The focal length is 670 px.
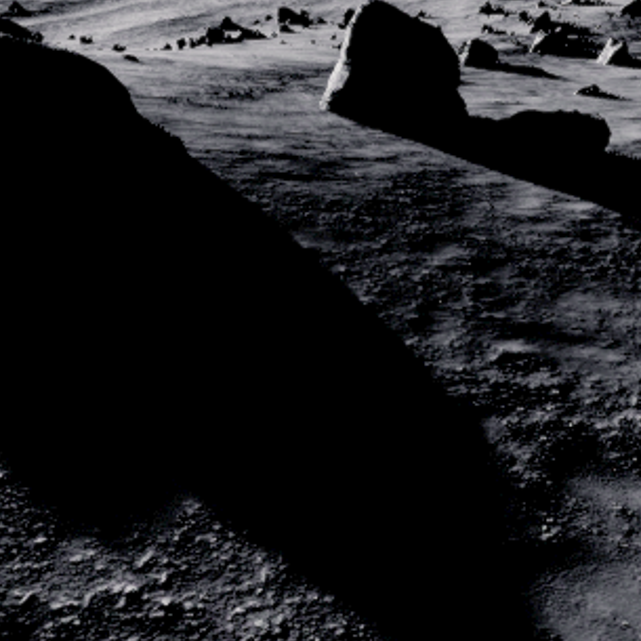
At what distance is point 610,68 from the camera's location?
37145mm

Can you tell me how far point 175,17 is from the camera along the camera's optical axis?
8198cm

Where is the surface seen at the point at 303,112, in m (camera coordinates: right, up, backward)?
(-0.55, 5.10, -18.58)

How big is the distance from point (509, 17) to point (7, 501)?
59.8 meters

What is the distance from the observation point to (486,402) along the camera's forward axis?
7.74m

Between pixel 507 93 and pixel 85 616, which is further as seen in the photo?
pixel 507 93

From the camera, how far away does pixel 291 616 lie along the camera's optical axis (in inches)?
192

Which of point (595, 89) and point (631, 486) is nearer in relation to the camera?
point (631, 486)

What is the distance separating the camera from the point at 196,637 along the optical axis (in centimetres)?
458

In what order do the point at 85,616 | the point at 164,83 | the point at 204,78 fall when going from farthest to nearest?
1. the point at 204,78
2. the point at 164,83
3. the point at 85,616

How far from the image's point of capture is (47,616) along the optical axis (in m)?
4.53

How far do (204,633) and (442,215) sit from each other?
932cm

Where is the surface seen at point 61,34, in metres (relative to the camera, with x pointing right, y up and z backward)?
(-28.99, 30.61, -79.26)

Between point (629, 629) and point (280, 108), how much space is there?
1595 centimetres

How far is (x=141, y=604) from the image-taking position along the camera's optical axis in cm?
475

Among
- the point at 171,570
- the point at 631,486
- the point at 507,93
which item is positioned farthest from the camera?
the point at 507,93

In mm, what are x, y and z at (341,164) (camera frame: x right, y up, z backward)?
(334, 2942, -14372)

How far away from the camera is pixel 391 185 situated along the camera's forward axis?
1357cm

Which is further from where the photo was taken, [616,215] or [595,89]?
[595,89]

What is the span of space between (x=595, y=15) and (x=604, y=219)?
48.2 meters

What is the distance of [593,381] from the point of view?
329 inches

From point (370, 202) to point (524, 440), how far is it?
642 cm

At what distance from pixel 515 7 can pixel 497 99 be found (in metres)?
42.5
